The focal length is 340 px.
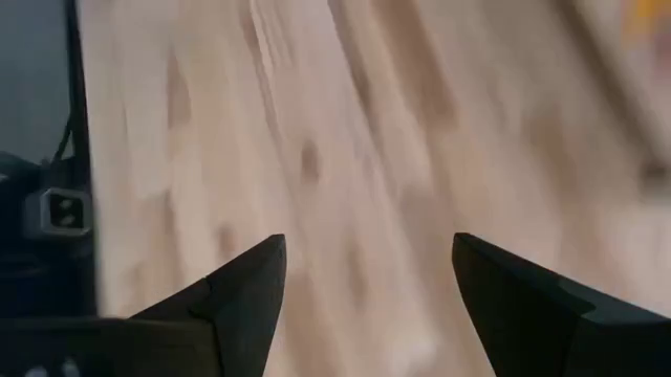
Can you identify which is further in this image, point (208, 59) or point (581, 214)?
point (208, 59)

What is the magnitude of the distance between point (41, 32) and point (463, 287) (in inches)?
24.69

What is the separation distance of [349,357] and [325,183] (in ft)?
0.535

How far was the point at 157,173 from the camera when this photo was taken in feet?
1.236

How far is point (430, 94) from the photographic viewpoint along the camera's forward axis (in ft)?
1.108

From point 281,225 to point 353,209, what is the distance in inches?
2.97

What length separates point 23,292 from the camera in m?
0.341

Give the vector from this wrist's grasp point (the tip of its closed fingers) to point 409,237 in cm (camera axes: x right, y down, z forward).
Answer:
(5.3, 2.7, 21.6)

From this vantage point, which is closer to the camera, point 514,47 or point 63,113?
point 514,47

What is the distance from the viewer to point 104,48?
43.3 centimetres

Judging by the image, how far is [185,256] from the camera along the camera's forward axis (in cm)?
35.5

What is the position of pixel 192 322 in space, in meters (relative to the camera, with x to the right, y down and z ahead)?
(-0.025, 0.022, 0.056)

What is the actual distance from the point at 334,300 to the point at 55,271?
0.300m

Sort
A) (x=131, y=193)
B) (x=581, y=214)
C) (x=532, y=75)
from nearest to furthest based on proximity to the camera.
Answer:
1. (x=581, y=214)
2. (x=532, y=75)
3. (x=131, y=193)

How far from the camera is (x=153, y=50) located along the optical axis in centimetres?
41.7

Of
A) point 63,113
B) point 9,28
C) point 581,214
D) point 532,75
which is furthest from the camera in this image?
point 9,28

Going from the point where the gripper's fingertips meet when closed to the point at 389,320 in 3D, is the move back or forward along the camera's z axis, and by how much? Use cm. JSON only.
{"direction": "forward", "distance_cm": 20.0}

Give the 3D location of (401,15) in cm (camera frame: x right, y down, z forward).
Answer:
(6.3, -18.8, 36.5)

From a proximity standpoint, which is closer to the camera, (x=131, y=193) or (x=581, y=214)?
(x=581, y=214)

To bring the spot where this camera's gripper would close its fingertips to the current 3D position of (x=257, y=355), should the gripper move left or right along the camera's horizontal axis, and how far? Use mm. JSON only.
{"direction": "left", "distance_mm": 31}

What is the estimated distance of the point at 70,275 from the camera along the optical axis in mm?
362

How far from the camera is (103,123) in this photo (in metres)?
0.407

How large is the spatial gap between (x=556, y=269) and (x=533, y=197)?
0.064 meters

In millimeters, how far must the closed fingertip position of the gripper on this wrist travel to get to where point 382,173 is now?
224

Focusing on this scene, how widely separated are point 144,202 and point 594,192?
446 millimetres

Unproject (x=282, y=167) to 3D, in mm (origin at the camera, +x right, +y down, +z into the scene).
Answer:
(-62, -23, 351)

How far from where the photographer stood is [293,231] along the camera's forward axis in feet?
1.115
